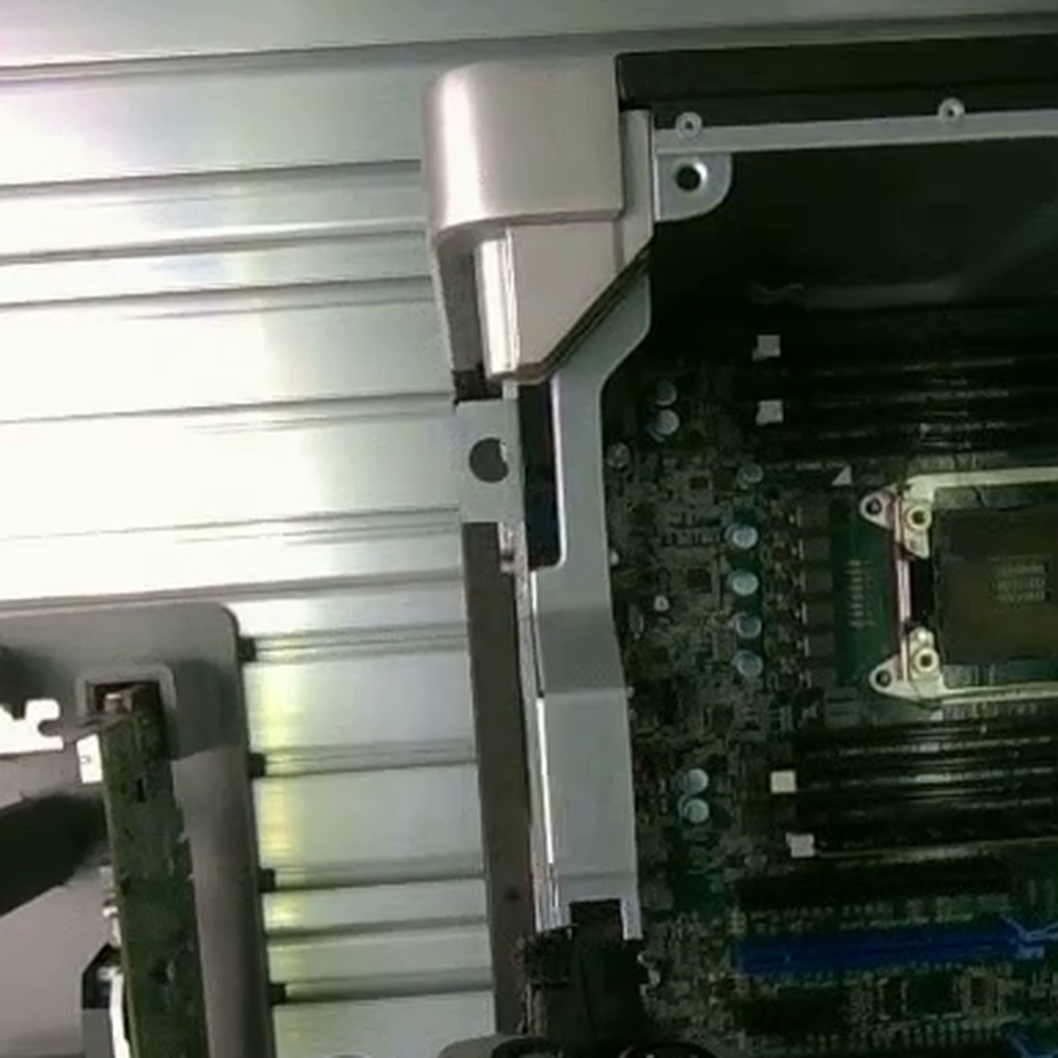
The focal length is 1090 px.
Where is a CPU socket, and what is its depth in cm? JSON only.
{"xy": [1015, 559], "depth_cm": 35.3}
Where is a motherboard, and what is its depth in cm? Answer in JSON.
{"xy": [1009, 622], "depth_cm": 35.4}
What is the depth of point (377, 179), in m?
0.365
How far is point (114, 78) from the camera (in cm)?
36.3
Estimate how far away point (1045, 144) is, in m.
0.211
